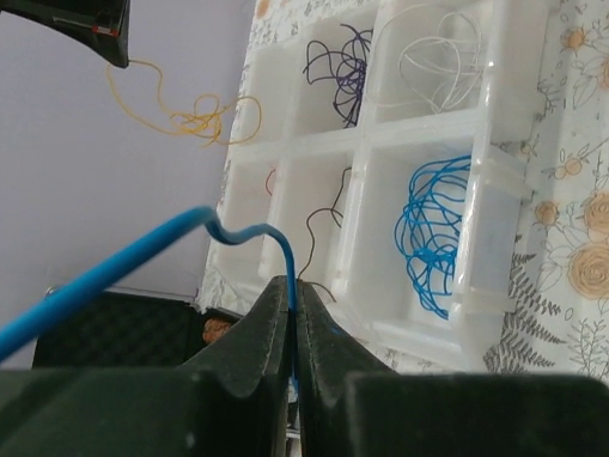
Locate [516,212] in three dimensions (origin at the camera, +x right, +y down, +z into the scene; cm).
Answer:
(16.6, -1.3, 37.0)

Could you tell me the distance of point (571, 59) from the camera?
0.37 meters

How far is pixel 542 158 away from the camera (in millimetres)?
371

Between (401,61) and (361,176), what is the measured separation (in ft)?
0.36

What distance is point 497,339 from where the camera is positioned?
36.6 cm

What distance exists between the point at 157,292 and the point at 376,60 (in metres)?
0.52

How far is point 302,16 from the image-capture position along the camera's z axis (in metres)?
0.69

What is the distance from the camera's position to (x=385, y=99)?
41.6 cm

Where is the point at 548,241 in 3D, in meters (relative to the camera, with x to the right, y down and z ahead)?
(0.185, 0.009, 0.356)

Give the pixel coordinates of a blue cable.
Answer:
(164, 247)

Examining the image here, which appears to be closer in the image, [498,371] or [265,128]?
[498,371]

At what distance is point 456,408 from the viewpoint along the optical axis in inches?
1.27

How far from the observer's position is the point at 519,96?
354mm

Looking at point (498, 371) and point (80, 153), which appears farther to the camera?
point (80, 153)

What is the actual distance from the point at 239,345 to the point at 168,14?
78.1cm

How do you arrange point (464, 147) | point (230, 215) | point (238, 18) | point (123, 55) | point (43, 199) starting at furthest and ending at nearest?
point (238, 18) → point (43, 199) → point (230, 215) → point (123, 55) → point (464, 147)

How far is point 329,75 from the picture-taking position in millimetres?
523

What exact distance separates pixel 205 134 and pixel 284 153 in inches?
12.77
